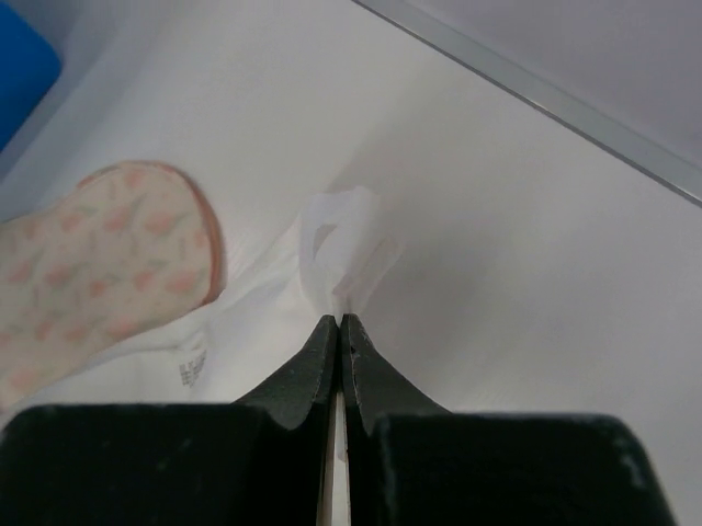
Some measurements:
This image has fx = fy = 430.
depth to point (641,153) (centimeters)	33.4
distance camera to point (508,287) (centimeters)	34.0
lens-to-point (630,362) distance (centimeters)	31.6
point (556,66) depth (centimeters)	34.4
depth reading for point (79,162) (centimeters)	43.9
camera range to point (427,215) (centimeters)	36.1
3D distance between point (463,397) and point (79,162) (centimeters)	43.6
